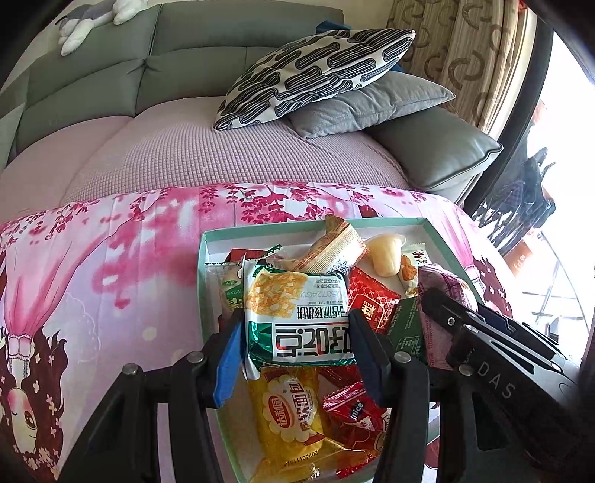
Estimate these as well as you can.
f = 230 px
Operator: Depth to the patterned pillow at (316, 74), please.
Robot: 309 mm
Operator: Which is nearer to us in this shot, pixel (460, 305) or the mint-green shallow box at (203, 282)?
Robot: Pixel (460, 305)
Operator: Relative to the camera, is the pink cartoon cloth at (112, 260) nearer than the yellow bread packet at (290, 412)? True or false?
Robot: False
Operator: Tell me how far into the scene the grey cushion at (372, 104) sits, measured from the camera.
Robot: 386 mm
